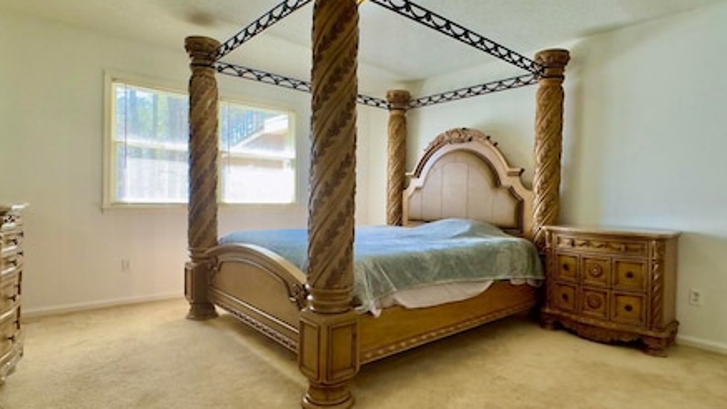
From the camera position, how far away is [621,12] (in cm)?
309

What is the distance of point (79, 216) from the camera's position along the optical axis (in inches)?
149

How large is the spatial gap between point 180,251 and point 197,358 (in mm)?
1917

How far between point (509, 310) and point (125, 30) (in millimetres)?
4148

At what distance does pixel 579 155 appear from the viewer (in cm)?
364

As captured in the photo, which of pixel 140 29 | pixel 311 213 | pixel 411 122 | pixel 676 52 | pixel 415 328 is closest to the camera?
pixel 311 213

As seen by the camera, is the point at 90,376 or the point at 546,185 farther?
the point at 546,185

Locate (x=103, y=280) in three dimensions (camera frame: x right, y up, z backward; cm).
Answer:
(-240, -71, -387)

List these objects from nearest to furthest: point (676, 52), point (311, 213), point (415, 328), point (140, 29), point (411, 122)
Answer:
point (311, 213) → point (415, 328) → point (676, 52) → point (140, 29) → point (411, 122)

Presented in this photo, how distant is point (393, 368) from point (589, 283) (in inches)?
66.4

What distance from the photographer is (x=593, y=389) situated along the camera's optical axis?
2214 mm

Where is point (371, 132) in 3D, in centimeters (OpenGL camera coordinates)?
(14, 104, -583)

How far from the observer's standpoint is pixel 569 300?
125 inches

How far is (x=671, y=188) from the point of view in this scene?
10.1ft

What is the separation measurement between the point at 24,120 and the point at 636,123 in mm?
5119

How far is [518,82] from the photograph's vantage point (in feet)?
12.9

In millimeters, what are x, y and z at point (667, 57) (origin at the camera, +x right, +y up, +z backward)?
(2412, 1160, -3103)

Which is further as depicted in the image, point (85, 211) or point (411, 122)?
point (411, 122)

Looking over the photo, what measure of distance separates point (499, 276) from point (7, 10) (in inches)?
177

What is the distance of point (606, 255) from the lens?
2.96 meters

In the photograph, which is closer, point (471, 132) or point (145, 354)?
point (145, 354)

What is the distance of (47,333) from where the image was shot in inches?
122

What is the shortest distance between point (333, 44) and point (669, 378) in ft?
9.03
